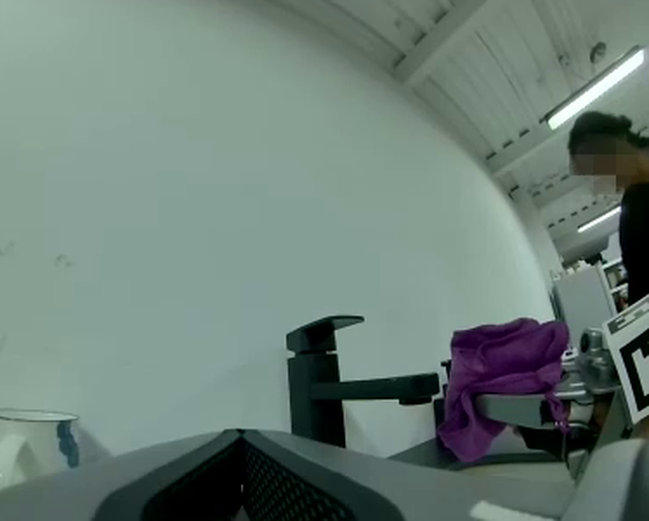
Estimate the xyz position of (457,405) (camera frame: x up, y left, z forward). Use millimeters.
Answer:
(-126, -130, 221)

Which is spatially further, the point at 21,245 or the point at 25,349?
the point at 21,245

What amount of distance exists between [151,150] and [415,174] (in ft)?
2.68

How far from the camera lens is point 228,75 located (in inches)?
21.79

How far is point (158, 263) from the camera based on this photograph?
0.26m

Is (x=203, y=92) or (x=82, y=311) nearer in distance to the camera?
(x=82, y=311)

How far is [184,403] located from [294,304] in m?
0.19

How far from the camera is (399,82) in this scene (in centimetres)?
185.7

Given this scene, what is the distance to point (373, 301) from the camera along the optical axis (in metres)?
0.47

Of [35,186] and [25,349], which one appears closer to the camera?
[25,349]

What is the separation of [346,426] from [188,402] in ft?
0.73

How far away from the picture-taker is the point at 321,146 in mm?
615

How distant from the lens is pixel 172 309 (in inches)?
9.79

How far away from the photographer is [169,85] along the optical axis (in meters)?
0.42

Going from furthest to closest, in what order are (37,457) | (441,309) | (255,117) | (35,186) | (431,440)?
1. (441,309)
2. (255,117)
3. (431,440)
4. (35,186)
5. (37,457)

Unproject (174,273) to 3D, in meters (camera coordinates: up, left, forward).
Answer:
(-0.011, 0.171, 0.268)

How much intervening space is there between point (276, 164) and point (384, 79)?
1.52 m

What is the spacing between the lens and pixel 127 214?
0.26 meters

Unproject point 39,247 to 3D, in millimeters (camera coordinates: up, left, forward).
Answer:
(29, 296, 175)

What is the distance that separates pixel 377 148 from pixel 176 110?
59.3 cm

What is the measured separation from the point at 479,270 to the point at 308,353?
2.884ft

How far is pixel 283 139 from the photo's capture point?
1.759ft

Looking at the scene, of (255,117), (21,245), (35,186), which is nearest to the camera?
(21,245)
